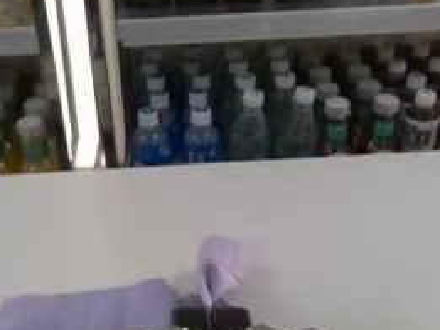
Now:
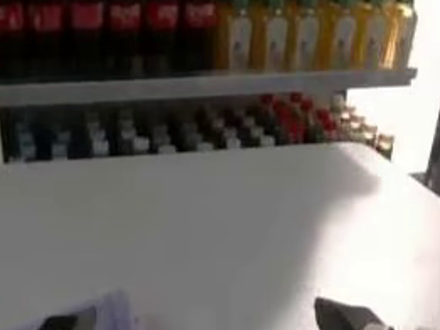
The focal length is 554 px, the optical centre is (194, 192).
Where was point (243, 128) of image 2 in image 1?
[433, 75]
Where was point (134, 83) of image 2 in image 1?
[302, 14]
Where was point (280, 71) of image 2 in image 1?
out of view
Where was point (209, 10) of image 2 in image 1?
out of view
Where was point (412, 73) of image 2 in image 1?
out of view
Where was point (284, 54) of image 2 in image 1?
out of view
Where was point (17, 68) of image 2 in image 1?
out of view
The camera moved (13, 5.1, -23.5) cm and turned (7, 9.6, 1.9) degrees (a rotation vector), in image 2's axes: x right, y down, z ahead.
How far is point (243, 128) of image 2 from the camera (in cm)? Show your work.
In image 1: (433, 75)
Lens distortion: small
With the camera's turn undone = (433, 75) rotated by (-7, -9.6, -1.9) degrees = (324, 143)
Disparity in x = 324 − 243 = 81 px
Pixels from centre = 324 − 194 = 130 px
Depth = (focal length × move right − pixels from centre × move ahead) / disparity = (554 × 13 − 130 × (-23.5)) / 81 = (7202 − (-3055)) / 81 = 10257 / 81 = 126.6 cm
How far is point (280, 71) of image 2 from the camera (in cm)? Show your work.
In image 1: out of view, so can't triangulate
Depth by eye ≈ 113.0 cm
